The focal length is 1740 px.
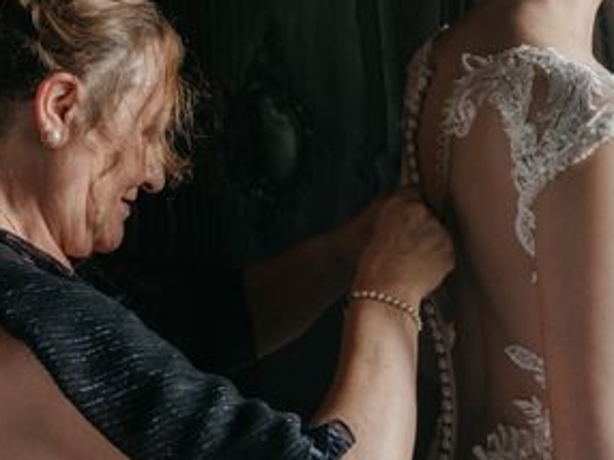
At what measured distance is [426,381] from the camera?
9.08 ft

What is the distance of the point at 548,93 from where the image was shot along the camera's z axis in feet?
5.17

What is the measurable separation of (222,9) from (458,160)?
3.79 ft

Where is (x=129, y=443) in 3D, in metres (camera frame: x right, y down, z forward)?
(-0.14, 0.16, 1.33)

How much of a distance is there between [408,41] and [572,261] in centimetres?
134

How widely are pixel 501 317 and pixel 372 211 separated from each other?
0.21 metres

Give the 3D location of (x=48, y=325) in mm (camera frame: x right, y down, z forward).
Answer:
(-203, 75, 1358)

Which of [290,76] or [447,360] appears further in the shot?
[290,76]

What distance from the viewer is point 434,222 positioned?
1.63 metres

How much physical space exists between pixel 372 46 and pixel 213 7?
0.85 ft

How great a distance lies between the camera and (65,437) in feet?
4.44

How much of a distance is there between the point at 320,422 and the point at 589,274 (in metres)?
0.26

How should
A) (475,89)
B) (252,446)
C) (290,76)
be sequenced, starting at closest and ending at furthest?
(252,446) < (475,89) < (290,76)

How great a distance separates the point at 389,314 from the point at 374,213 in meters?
0.26

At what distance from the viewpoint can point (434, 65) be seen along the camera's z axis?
5.64 feet

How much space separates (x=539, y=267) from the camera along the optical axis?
4.96 ft

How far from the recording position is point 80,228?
1.55m

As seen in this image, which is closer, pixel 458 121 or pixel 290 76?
pixel 458 121

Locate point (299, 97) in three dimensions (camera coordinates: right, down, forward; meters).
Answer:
(-0.01, -0.21, 2.76)

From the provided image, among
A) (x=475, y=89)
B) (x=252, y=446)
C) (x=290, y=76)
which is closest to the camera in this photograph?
(x=252, y=446)

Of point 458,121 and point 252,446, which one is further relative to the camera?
point 458,121

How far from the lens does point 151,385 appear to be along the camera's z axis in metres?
1.36

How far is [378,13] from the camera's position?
2.77 meters
